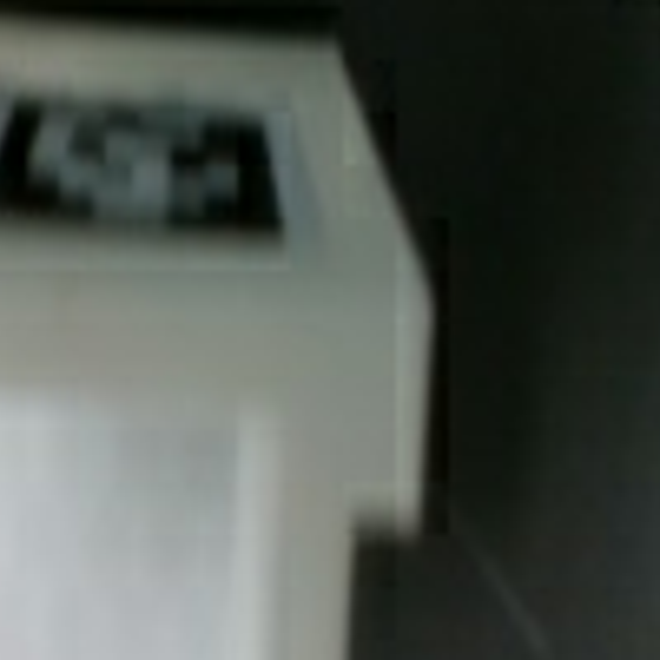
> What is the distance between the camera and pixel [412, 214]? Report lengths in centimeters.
10.4 cm.
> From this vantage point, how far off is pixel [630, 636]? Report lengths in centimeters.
11.5 cm.
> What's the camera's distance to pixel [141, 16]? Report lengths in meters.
0.097 m.
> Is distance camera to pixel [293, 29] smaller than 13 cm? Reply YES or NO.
YES.
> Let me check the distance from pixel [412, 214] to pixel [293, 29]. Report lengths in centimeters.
1.6 cm.
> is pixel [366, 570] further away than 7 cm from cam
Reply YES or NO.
YES.
